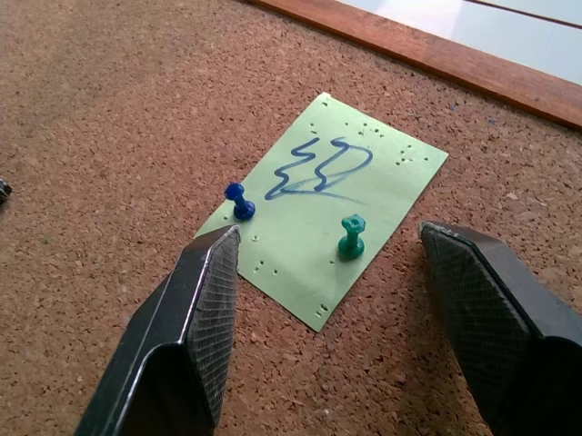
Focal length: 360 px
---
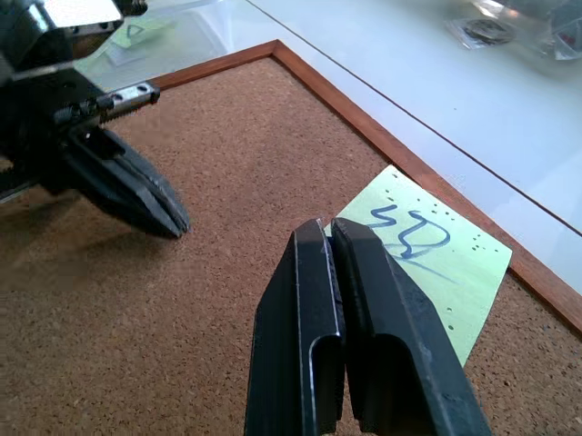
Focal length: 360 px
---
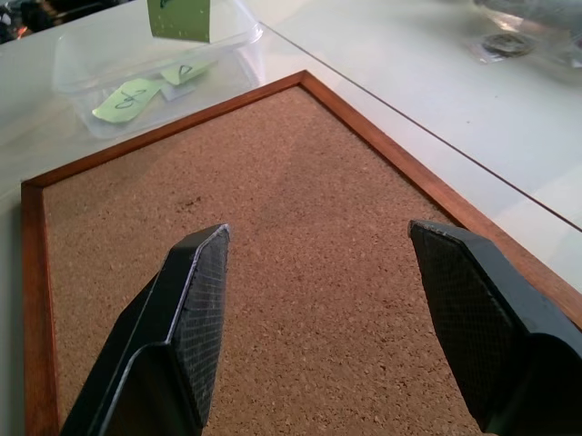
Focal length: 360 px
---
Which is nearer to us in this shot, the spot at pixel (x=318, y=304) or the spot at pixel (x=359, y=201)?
The spot at pixel (x=318, y=304) is in front.
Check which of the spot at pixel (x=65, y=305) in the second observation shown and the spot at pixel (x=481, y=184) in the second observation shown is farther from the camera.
The spot at pixel (x=481, y=184) in the second observation shown is the farther one.
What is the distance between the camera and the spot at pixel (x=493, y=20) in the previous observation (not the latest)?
It's 0.390m away.
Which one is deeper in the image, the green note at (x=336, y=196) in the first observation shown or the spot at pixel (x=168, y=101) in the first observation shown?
I'd go with the spot at pixel (x=168, y=101) in the first observation shown.
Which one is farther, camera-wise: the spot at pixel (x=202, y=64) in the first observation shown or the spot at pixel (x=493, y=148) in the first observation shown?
My answer is the spot at pixel (x=202, y=64) in the first observation shown.
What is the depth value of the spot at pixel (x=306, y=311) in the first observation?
Its depth is about 0.102m.
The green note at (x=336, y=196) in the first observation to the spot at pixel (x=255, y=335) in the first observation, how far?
Straight line: 0.051m.
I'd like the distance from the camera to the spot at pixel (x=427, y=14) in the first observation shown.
0.174m.
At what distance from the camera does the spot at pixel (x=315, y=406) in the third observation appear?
It's about 0.180m away.
